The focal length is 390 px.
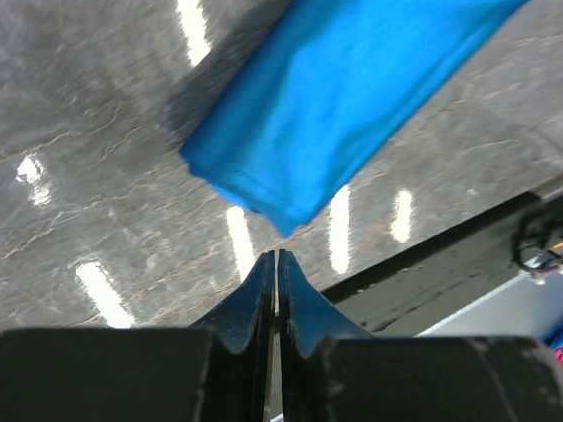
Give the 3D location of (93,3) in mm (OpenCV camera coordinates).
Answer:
(-62, -69, 128)

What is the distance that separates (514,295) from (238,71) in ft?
1.546

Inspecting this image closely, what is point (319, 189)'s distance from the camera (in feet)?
0.603

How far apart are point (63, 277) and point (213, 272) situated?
0.075 meters

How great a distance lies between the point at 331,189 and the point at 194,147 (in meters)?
0.072

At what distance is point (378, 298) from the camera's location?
326 mm

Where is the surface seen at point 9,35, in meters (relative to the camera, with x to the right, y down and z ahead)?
(-0.086, -0.056, 0.123)

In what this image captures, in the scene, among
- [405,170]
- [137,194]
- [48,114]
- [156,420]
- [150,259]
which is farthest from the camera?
[405,170]

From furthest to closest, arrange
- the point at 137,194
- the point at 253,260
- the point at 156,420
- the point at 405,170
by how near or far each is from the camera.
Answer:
the point at 405,170 → the point at 253,260 → the point at 137,194 → the point at 156,420

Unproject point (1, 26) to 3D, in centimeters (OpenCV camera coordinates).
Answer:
(-8.7, -5.7, 12.1)

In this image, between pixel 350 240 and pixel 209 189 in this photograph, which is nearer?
pixel 209 189

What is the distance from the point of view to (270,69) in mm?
147

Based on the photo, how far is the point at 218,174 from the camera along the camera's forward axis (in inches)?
5.90

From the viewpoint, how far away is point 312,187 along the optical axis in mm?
180

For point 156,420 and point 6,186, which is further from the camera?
point 6,186

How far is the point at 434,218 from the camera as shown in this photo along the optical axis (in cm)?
30.2

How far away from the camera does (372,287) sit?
1.025 ft

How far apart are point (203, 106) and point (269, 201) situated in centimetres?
4.9

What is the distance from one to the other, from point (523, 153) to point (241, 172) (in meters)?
0.265

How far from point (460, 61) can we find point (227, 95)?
0.389ft

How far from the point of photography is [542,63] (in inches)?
10.23

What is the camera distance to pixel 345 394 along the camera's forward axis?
3.4cm
